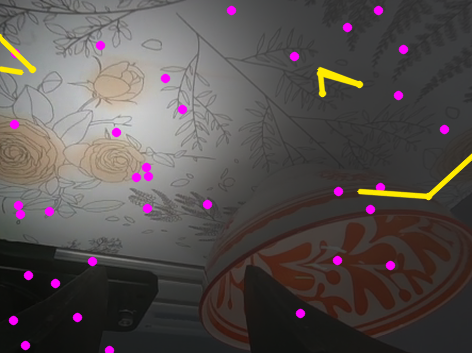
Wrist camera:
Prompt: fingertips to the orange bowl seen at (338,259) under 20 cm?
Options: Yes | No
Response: Yes

